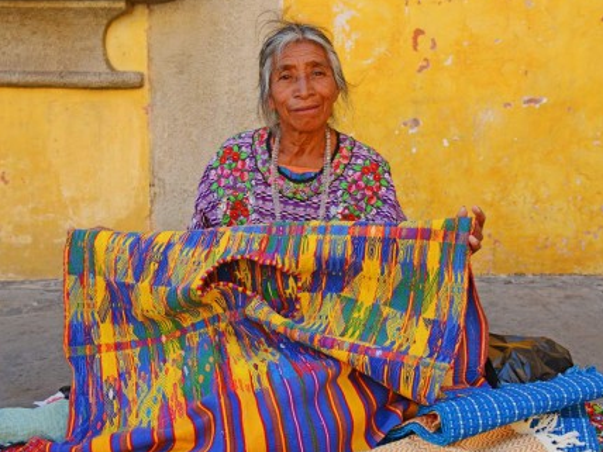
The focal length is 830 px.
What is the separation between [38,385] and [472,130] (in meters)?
2.83

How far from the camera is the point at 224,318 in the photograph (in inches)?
95.2

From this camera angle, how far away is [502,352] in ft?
8.79

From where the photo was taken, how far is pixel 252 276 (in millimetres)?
2442

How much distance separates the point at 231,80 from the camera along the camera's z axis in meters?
4.87

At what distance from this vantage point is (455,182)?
4.92m

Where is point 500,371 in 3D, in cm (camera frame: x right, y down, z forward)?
(63, 46, 263)

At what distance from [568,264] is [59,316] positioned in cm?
293

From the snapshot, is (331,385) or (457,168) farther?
(457,168)

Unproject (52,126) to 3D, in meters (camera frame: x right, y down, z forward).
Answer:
(-1.45, -0.58, 4.87)

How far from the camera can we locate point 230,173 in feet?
9.87

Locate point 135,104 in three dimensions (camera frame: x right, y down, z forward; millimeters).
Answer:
(-968, -709, 4874)

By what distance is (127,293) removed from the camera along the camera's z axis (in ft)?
8.09

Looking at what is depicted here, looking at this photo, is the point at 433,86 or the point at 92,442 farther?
the point at 433,86

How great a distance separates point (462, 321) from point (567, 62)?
297 cm

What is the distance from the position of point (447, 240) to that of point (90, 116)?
3072 mm

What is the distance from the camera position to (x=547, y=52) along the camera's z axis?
4790 mm

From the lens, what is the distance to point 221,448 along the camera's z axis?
217 centimetres

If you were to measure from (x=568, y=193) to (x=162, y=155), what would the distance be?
2405 mm

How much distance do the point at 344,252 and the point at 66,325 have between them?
856 mm

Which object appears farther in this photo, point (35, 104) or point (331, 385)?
point (35, 104)
